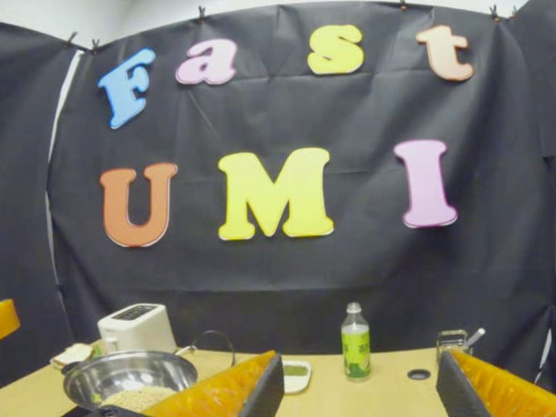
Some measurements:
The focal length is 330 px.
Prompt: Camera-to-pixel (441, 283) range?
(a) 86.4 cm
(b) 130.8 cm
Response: a

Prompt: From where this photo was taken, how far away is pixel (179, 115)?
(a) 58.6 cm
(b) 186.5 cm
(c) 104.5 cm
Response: c

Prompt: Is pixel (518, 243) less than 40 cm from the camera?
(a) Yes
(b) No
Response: b

